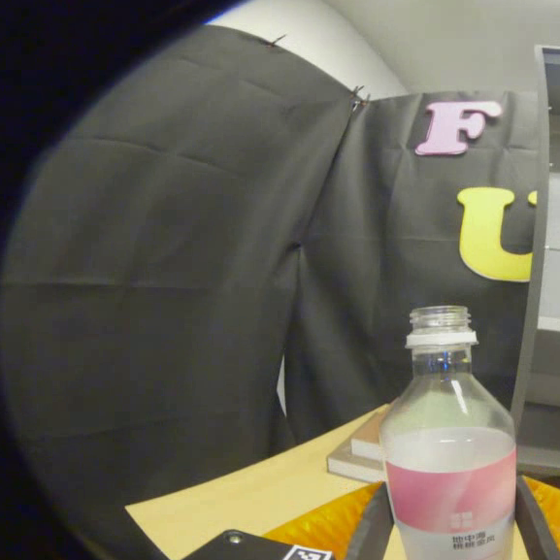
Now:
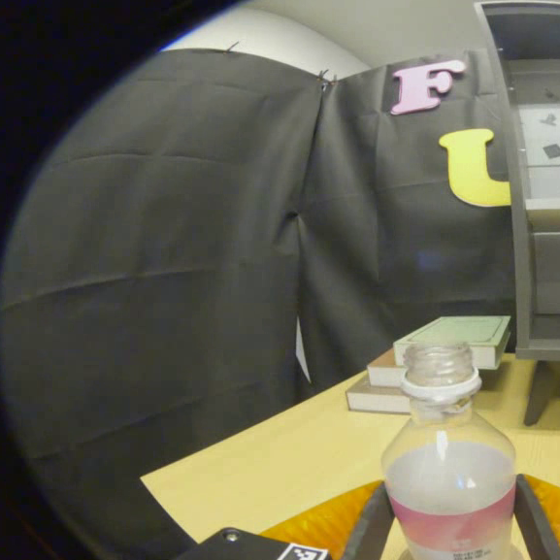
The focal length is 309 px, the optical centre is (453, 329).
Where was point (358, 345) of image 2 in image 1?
[343, 396]
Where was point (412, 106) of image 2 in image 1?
[439, 148]
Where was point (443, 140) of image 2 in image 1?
[462, 194]
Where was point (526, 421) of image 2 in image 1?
hidden
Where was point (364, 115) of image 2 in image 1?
[388, 149]
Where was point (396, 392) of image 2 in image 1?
[376, 464]
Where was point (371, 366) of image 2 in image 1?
[354, 434]
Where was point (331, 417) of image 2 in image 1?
[309, 477]
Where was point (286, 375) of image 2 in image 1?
[264, 408]
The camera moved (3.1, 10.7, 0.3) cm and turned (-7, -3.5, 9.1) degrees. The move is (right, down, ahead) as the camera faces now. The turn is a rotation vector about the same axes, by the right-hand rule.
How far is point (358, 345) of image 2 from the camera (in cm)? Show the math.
Match in image 1: (343, 396)
Lens distortion: too large to triangulate
Depth ≈ 106.5 cm
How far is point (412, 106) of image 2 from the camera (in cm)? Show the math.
Match in image 1: (439, 148)
Lens distortion: too large to triangulate
Depth ≈ 84.8 cm
